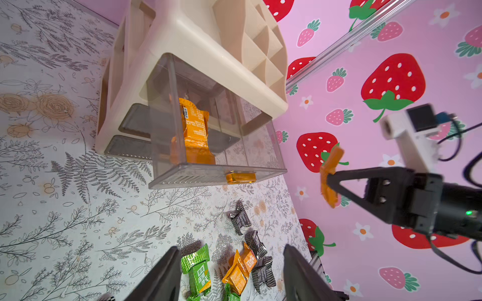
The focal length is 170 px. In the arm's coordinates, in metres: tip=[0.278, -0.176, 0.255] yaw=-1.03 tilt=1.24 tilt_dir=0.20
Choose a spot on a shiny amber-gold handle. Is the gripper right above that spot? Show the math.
Shiny amber-gold handle: pixel (240, 178)
Where the gripper would land: (114, 273)
Offset right in the picture ≈ 0.062 m
Offset up in the picture ≈ 0.089 m
Picture right, in the arm's axes = (cos(yaw), sin(yaw)) = (cos(-1.03), sin(-1.03)) = (0.515, -0.857)
Picture up, in the arm's axes = (-sin(yaw), cos(yaw)) = (0.857, 0.515)
Move = offset right × picture right + offset up × picture up = 0.062 × (0.515, -0.857) + 0.089 × (0.857, 0.515) = (0.108, -0.007) m
Goal = tip + move = (0.278, -0.176) + (0.108, -0.007) = (0.386, -0.183) m
Length of the move = √(0.108² + (-0.007)²) = 0.108 m
Lined up (within 0.02 m)? 0.108 ≥ 0.02, so no
